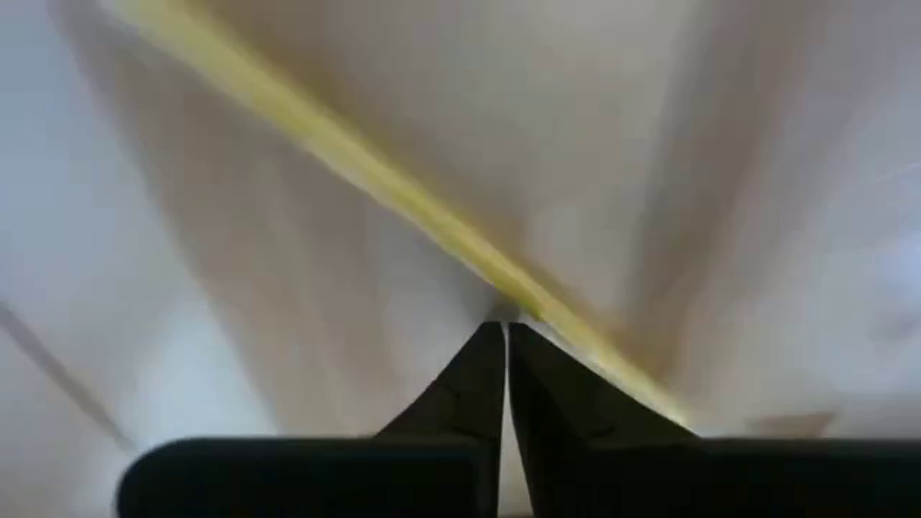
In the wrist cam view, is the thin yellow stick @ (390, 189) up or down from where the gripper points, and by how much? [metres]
0.038 meters up
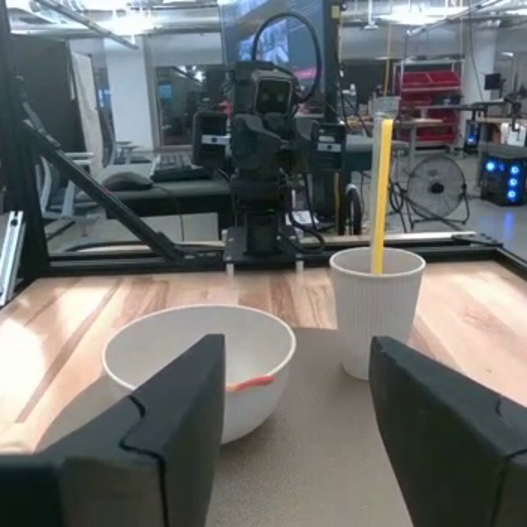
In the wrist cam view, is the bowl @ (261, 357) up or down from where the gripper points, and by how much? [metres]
0.153 meters down
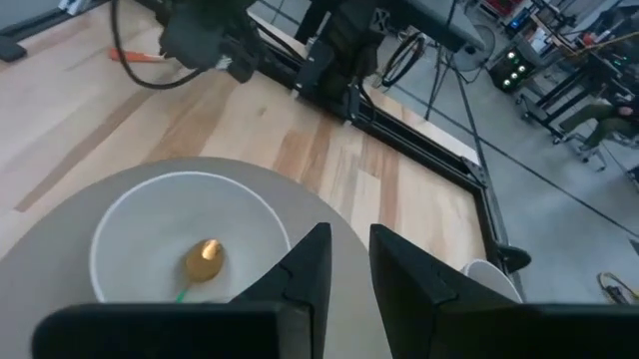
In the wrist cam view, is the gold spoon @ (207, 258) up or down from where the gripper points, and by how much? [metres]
0.117 meters down
